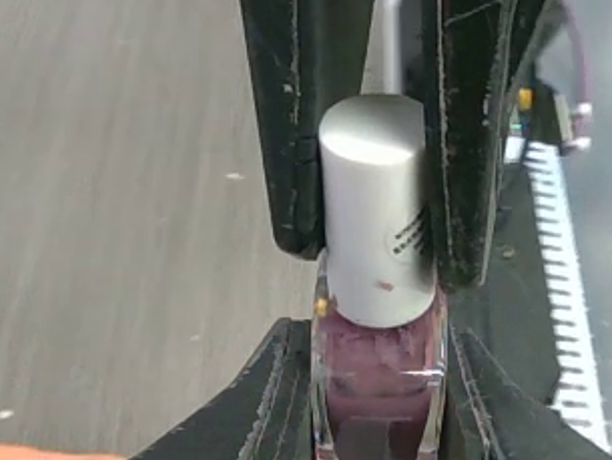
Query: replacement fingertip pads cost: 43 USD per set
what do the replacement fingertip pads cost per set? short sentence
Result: The replacement fingertip pads cost 43 USD per set.
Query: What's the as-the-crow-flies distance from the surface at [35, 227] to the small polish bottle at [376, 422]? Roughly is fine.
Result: ~0.36m
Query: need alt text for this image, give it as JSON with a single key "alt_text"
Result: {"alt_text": "Black gripper fingers around a small clear bottle with a silver cap and purple contents"}
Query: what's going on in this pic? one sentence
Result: A gripper with black fingers is holding a small glass bottle of purple stuff by its silver cap, above a greyish-brown surface.
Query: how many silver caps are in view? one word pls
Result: One
